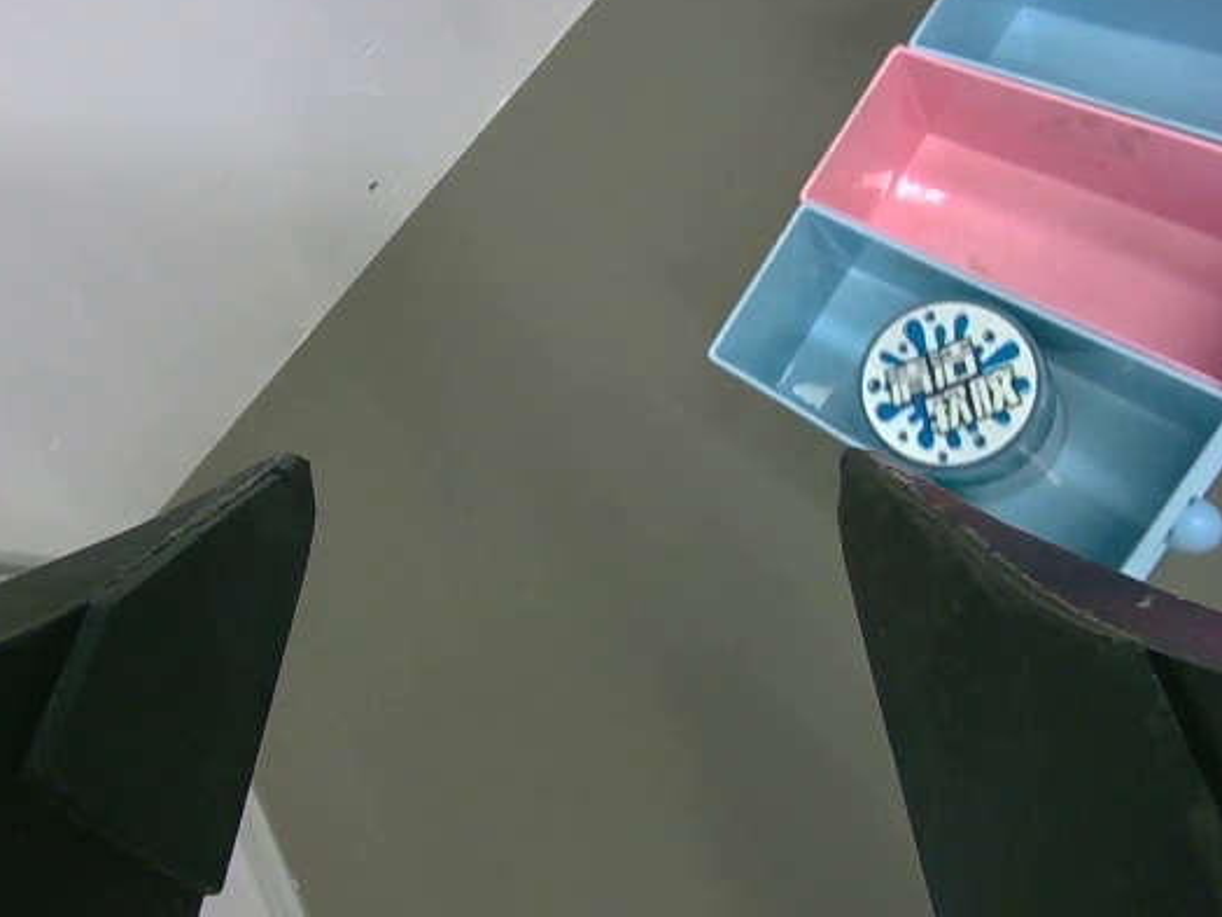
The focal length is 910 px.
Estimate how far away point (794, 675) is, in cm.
38.7
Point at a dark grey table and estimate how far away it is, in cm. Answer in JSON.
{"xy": [577, 733], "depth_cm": 43.0}
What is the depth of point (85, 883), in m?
0.083
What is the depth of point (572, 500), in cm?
46.8
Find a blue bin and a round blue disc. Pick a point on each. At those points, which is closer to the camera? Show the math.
Blue bin: at (775, 330), depth ≈ 39.6 cm
Round blue disc: at (950, 388), depth ≈ 31.6 cm
Depths: 31.6 < 39.6
Answer: round blue disc
